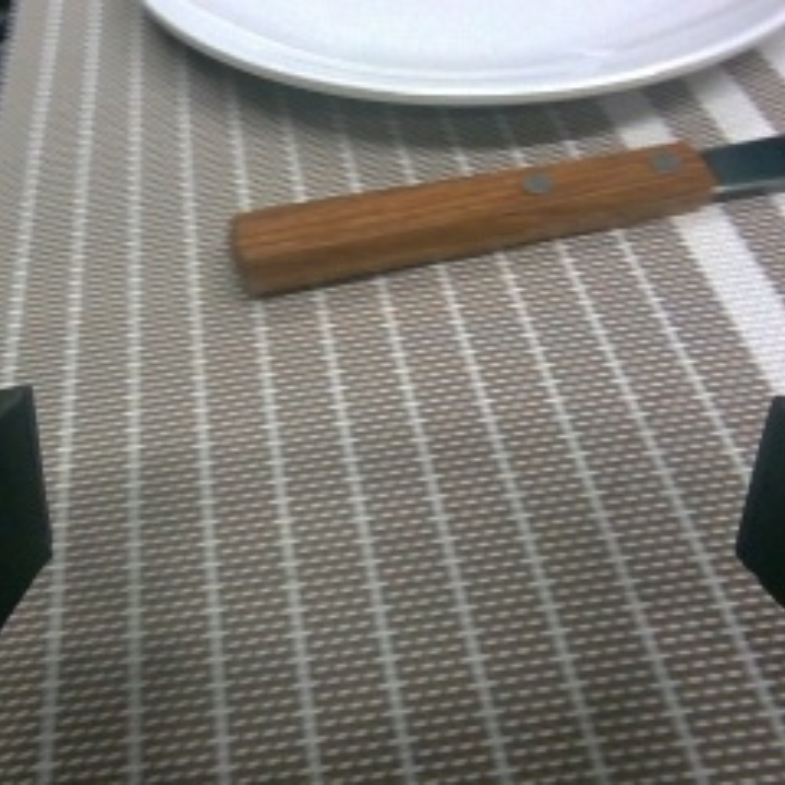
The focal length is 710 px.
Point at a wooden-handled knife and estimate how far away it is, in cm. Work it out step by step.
Location: (485, 207)
Edges: (621, 151), (632, 222)
Size in pixels = √((632 − 621)² + (222 − 151)²) = 72 px
Physical size ≈ 1.5 cm
Distance from the camera = focal length × physical size / size in pixels = 710 × 1.5 / 72 = 14.8 cm
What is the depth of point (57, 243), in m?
0.159
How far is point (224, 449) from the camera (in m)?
0.127
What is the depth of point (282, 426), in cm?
12.9
